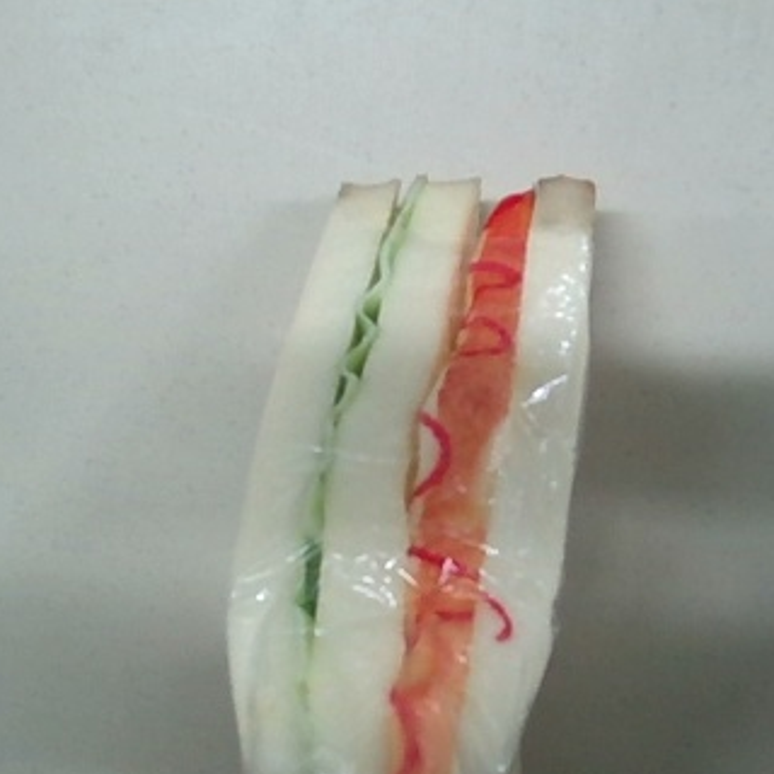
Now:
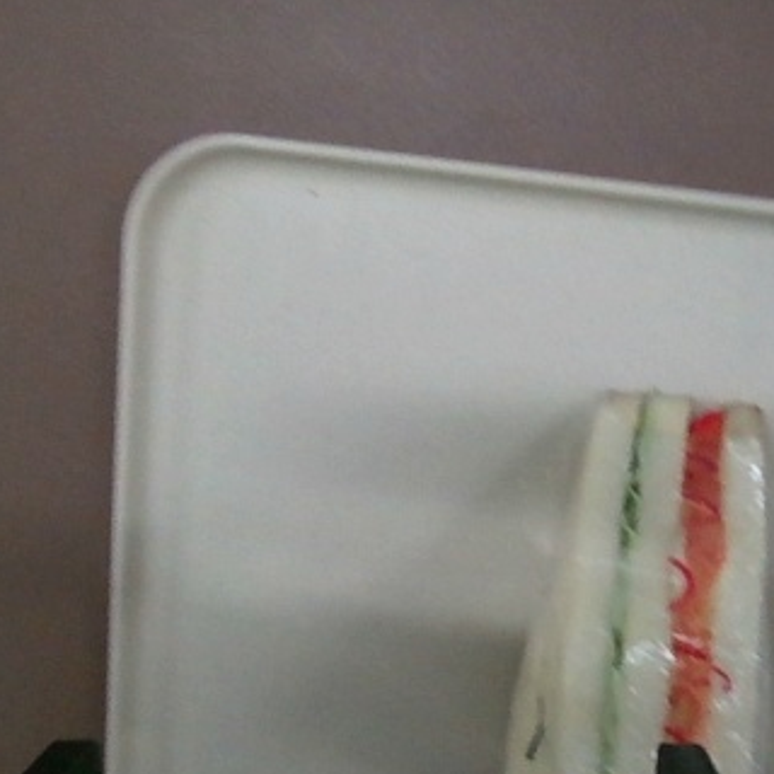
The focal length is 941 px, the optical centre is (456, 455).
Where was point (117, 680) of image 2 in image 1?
out of view
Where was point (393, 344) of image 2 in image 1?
[59, 109]
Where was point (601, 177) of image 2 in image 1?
out of view
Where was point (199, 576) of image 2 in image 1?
out of view
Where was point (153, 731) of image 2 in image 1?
out of view
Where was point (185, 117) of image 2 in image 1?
out of view
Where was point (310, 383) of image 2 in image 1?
out of view
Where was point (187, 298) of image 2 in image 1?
out of view
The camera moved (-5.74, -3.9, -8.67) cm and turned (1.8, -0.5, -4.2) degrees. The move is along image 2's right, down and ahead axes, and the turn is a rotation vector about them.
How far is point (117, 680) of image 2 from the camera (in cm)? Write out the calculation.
In image 1: out of view, so can't triangulate
Depth ≈ 31.9 cm
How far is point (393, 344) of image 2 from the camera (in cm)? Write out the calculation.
In image 1: (59, 109)
Lens distortion: small
Corrected for the turn = (59, 109) rotated by (-1.8, 0.5, 4.2) degrees = (98, 116)
Disparity in x = 98 - 393 = -295 px
Pixels from centre = 98 - 456 = -358 px
Depth = (focal length × move right - pixels from centre × move ahead) / disparity = (941 × (-5.74) - (-358) × (-8.67)) / (-295) = (-5401.34 - 3103.86) / (-295) = -8505.2 / (-295) = 28.8 cm
